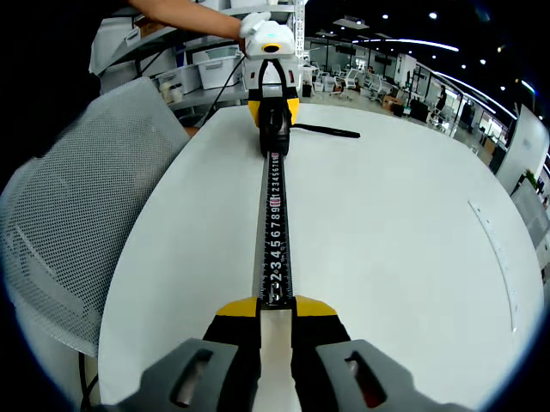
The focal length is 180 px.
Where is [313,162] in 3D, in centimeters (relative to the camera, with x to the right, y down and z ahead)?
(5.4, -7.7, 26.9)

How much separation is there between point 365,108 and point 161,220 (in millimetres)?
4160

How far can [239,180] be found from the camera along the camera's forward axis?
0.24m

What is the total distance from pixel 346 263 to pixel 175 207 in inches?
8.26

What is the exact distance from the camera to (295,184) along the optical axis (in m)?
0.23

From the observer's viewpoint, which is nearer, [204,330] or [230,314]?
[230,314]

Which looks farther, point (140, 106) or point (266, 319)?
point (140, 106)

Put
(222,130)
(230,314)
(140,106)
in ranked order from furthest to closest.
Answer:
1. (222,130)
2. (140,106)
3. (230,314)

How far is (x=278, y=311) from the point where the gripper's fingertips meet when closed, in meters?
0.02

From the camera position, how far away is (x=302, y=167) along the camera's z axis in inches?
10.18

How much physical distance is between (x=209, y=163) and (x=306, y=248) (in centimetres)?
20.6

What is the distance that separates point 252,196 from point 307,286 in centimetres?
12.4

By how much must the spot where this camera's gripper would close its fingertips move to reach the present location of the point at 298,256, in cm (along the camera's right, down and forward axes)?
(1.5, -2.2, 4.0)

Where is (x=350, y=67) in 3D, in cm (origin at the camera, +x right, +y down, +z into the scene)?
(215.2, -432.2, 381.4)

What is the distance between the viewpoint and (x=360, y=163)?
10.71 inches

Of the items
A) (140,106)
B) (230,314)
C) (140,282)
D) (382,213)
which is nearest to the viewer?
(230,314)

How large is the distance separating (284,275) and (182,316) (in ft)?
0.32

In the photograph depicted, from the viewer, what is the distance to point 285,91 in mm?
260

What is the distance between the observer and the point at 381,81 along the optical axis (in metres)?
3.19

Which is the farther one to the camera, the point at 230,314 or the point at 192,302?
the point at 192,302

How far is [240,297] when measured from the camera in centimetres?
13.9

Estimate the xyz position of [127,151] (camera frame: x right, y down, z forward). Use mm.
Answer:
(-245, -100, 211)

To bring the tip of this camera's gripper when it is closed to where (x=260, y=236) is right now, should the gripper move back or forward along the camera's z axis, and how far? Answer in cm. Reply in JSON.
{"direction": "forward", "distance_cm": 5.4}

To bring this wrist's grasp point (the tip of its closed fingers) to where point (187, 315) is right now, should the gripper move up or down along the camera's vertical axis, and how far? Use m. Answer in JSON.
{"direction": "down", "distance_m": 0.026}

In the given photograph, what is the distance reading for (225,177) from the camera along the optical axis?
0.25 metres

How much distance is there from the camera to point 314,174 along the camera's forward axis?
24.8 cm

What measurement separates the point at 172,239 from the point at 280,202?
128 mm
